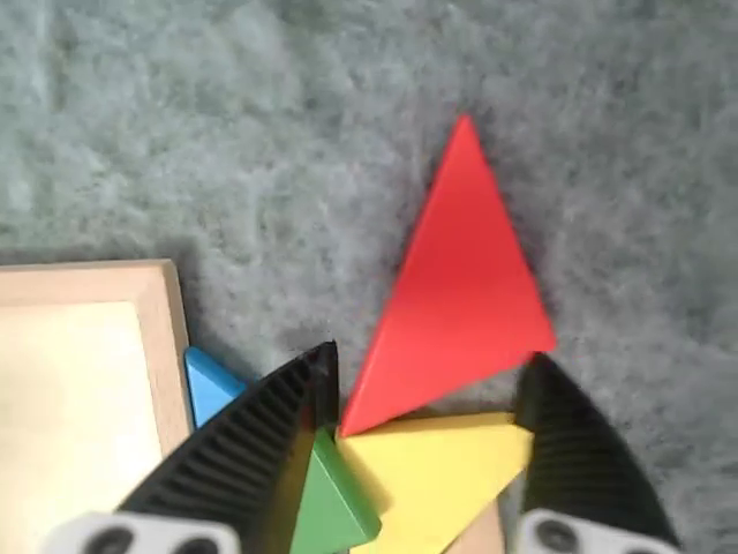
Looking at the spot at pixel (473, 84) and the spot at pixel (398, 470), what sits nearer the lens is the spot at pixel (473, 84).
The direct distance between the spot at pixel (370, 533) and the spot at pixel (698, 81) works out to 15 cm.
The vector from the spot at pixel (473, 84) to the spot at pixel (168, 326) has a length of 10 cm.
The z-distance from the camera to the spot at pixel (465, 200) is 13 cm.
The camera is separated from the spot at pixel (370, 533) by 15 cm.
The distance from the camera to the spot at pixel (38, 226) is 15 cm.
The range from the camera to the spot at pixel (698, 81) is 13 cm.
